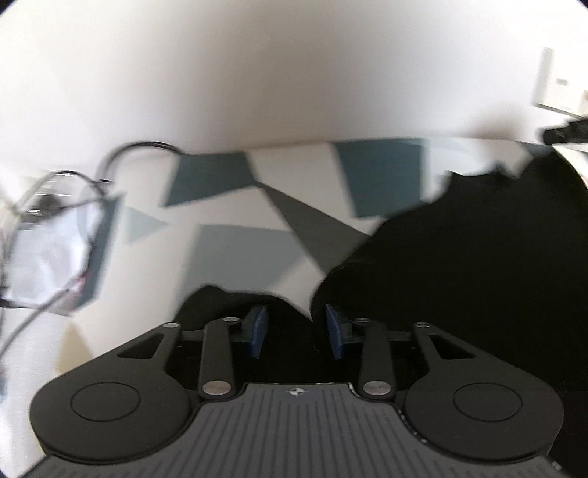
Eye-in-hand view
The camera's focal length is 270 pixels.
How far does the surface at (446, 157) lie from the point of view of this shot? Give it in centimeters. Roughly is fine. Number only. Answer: 25
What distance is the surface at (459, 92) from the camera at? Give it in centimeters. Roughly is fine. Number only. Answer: 23
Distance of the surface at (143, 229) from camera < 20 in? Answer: Yes.
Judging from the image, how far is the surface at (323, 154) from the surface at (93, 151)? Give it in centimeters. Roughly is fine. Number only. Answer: 31
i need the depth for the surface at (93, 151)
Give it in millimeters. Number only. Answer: 279
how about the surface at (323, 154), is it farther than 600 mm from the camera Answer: No.
